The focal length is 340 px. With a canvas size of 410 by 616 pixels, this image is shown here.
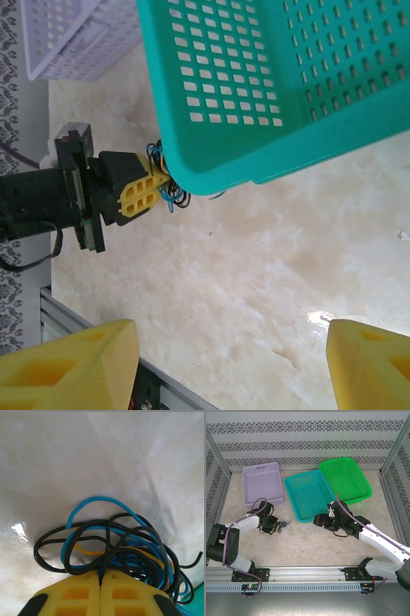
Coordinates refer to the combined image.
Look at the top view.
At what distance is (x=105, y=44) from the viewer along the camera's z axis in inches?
15.70

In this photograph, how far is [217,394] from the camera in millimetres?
333

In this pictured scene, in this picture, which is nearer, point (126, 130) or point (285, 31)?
point (285, 31)

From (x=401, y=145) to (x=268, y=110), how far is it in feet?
0.306

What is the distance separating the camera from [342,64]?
225mm

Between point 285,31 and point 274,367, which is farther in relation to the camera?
point 274,367

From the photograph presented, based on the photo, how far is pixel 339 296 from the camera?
0.772ft

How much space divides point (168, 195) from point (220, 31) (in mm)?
168

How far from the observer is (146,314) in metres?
0.422

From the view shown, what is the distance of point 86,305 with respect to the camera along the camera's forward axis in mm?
548

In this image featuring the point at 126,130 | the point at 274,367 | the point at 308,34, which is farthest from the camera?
the point at 126,130

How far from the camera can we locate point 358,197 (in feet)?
0.732

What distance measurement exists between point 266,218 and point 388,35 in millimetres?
156

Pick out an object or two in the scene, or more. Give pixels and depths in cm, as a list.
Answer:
- teal basket [299, 77]: 25.0 cm
- lavender basket [78, 34]: 36.0 cm

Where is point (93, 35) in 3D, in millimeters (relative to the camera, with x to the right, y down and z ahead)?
(-120, -184, 373)

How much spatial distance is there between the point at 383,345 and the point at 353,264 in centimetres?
17.0

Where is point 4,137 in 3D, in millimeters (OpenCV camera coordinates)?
(-374, -125, 652)

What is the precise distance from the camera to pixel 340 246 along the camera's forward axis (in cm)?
23.4
